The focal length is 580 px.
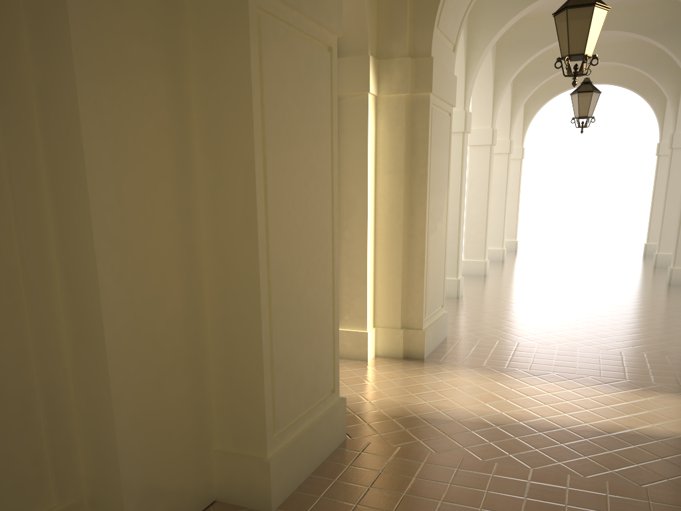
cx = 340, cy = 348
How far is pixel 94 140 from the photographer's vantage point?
3133 millimetres

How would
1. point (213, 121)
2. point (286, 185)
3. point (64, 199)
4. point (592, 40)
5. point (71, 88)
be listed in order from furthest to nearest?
point (592, 40), point (286, 185), point (213, 121), point (64, 199), point (71, 88)

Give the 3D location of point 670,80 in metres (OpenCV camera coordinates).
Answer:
(9.69, -7.88, 17.12)

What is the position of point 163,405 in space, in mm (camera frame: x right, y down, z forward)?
(-1177, 380, 3882)

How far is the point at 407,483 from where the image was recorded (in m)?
4.83

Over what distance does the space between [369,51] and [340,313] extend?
3.41 metres

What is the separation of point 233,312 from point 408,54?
202 inches

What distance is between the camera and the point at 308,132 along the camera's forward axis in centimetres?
446

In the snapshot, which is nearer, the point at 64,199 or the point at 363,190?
the point at 64,199

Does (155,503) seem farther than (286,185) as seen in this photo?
No

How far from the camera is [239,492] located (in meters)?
4.47

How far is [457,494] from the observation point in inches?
183

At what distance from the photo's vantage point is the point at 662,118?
20.6 m

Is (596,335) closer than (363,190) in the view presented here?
No

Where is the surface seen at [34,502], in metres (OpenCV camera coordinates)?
(-1.79, 0.90, 3.40)

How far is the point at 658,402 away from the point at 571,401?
963 millimetres

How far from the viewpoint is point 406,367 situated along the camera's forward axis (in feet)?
26.3

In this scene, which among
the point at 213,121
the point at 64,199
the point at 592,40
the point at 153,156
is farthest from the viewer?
the point at 592,40

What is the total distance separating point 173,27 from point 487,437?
4.34 m

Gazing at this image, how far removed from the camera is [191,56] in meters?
3.79

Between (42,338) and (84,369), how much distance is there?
0.96 feet

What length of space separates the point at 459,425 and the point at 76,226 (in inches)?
164

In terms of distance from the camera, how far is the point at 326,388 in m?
5.28
